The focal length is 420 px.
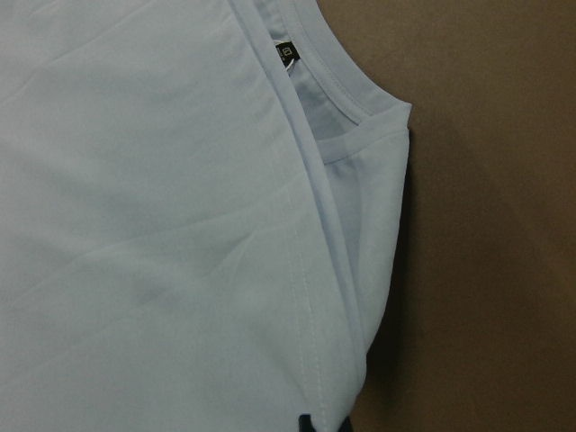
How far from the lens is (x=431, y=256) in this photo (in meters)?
0.219

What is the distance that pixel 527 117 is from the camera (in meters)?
0.218

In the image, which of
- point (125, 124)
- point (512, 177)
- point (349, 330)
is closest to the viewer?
point (349, 330)

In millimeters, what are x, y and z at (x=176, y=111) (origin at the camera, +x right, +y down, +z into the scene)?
(-79, -73, 294)

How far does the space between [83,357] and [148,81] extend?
19.9 centimetres

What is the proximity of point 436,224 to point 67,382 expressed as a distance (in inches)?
10.00

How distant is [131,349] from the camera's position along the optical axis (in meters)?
0.266

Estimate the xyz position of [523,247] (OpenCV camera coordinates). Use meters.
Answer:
(0.116, 0.016, 0.206)

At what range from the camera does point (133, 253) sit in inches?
10.97

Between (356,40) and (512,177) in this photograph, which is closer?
(512,177)

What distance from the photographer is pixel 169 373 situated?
25.5 cm

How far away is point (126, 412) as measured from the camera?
25.5 cm

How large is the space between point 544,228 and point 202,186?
7.76 inches

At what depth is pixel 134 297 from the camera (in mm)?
272

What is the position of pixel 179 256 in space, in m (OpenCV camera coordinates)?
(-0.071, 0.027, 0.269)

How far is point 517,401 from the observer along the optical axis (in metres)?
0.192

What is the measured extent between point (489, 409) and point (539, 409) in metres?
0.021

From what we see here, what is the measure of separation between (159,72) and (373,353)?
0.798ft

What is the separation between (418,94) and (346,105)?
1.66 inches

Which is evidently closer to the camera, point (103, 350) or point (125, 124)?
point (103, 350)

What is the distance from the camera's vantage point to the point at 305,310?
0.213 m

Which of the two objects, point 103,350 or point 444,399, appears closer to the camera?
point 444,399

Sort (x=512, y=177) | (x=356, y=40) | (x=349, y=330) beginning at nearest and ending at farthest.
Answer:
(x=349, y=330)
(x=512, y=177)
(x=356, y=40)
